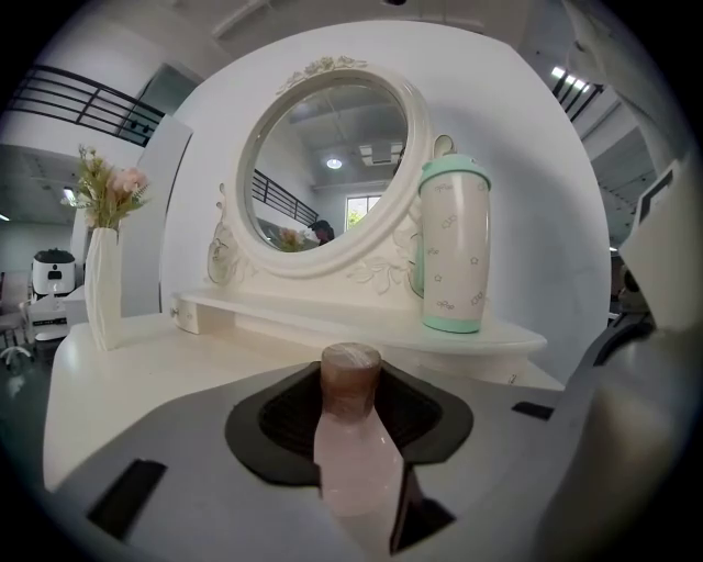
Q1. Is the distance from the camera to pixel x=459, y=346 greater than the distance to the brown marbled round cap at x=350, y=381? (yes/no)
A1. yes

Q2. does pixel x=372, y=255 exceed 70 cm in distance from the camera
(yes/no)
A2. no

